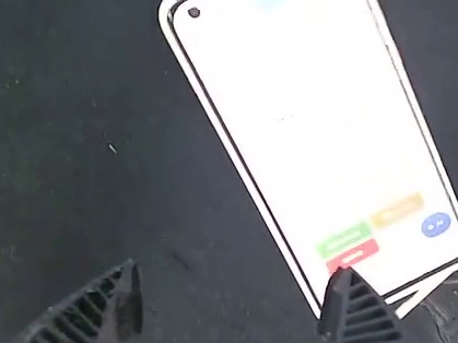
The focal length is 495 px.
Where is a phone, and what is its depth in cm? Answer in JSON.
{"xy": [309, 122], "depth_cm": 20.7}
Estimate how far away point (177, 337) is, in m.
0.239
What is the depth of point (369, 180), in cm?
21.5
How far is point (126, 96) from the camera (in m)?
0.205
